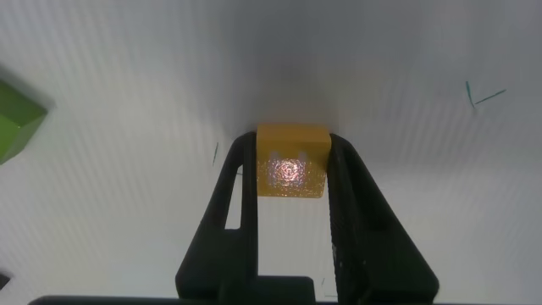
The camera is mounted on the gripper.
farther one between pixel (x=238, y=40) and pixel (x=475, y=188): Pixel (x=475, y=188).
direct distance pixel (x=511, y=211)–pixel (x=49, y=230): 256 mm.
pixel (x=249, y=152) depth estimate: 106 mm.
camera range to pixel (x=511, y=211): 149 mm.
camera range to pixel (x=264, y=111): 118 mm.
